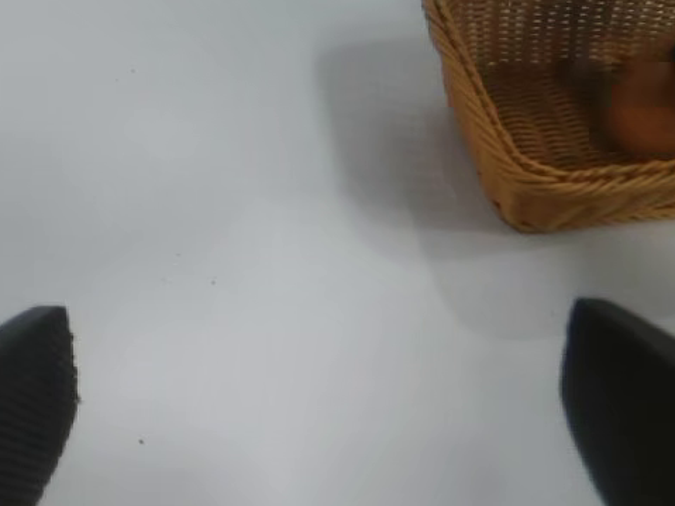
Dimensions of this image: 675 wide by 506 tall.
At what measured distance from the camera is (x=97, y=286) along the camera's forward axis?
0.42m

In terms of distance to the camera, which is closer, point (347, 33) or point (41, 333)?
point (41, 333)

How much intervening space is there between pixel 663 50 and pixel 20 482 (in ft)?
1.81

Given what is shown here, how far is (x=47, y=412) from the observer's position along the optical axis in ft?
0.38

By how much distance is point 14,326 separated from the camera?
109 millimetres

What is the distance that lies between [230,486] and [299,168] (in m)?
0.21

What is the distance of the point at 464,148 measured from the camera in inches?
19.70

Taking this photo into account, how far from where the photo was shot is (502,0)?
488mm

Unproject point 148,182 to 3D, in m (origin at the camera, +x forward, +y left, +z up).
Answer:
(0.466, 0.122, 0.045)

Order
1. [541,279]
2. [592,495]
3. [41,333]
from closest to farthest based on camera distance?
[41,333] < [592,495] < [541,279]

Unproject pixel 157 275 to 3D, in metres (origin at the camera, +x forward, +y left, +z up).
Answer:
(0.428, 0.106, -0.013)

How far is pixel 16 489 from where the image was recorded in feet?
0.35

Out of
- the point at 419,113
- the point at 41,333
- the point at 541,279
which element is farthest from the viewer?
the point at 419,113

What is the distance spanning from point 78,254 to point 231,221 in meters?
0.09

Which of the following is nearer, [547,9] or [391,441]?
[391,441]

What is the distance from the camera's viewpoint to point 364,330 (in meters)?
0.42

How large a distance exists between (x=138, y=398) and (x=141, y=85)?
23.6 centimetres

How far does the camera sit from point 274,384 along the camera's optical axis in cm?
39.6

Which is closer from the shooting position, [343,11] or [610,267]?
[610,267]

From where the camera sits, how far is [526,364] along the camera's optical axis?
41.3cm

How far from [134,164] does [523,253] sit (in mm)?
255

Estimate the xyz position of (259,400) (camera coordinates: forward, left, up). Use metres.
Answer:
(0.390, 0.041, -0.078)

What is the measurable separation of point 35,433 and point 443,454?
0.979 feet
